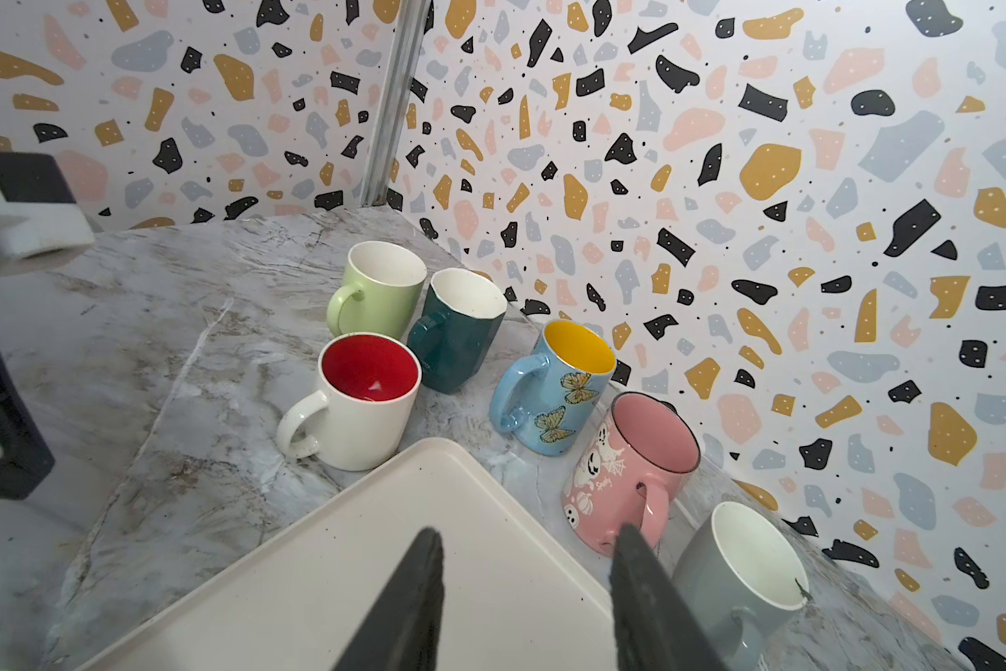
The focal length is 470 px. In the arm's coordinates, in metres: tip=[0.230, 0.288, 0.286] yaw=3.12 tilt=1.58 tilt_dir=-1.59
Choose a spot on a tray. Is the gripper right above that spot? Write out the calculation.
Tray: at (255, 635)
Where the gripper would land: below the image
Error right in the image ≈ -0.079 m
Error up in the image ≈ 0.106 m
Image right, in the arm's axes = (cos(yaw), sin(yaw)) = (cos(3.12), sin(3.12)) = (-1.000, 0.022)
Image up, in the arm's axes = (-sin(yaw), cos(yaw)) = (-0.022, -1.000)
Move = error right × image right + error up × image up = -0.079 × (-1.000, 0.022) + 0.106 × (-0.022, -1.000) = (0.077, -0.108) m
New position = tip + move = (0.230, 0.288) + (0.077, -0.108) = (0.307, 0.180) m
Length of the move = √(0.077² + (-0.108)²) = 0.133 m
Lined up (within 0.02 m)? 0.133 ≥ 0.02, so no
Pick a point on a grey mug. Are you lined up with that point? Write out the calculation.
Grey mug: at (721, 559)
Where the gripper would land: below the image
Error right in the image ≈ 0.220 m
Error up in the image ≈ 0.164 m
Image right, in the arm's axes = (cos(yaw), sin(yaw)) = (cos(3.12), sin(3.12)) = (-1.000, 0.022)
Image up, in the arm's axes = (-sin(yaw), cos(yaw)) = (-0.022, -1.000)
Move = error right × image right + error up × image up = 0.220 × (-1.000, 0.022) + 0.164 × (-0.022, -1.000) = (-0.224, -0.159) m
New position = tip + move = (0.230, 0.288) + (-0.224, -0.159) = (0.006, 0.129) m
Length of the move = √((-0.224)² + (-0.159)²) = 0.275 m
Lined up (within 0.02 m)? 0.275 ≥ 0.02, so no
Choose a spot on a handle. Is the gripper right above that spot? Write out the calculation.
Handle: at (536, 361)
Where the gripper would land: below the image
Error right in the image ≈ 0.071 m
Error up in the image ≈ 0.314 m
Image right, in the arm's axes = (cos(yaw), sin(yaw)) = (cos(3.12), sin(3.12)) = (-1.000, 0.022)
Image up, in the arm's axes = (-sin(yaw), cos(yaw)) = (-0.022, -1.000)
Move = error right × image right + error up × image up = 0.071 × (-1.000, 0.022) + 0.314 × (-0.022, -1.000) = (-0.078, -0.312) m
New position = tip + move = (0.230, 0.288) + (-0.078, -0.312) = (0.152, -0.024) m
Length of the move = √((-0.078)² + (-0.312)²) = 0.322 m
Lined up (within 0.02 m)? 0.322 ≥ 0.02, so no
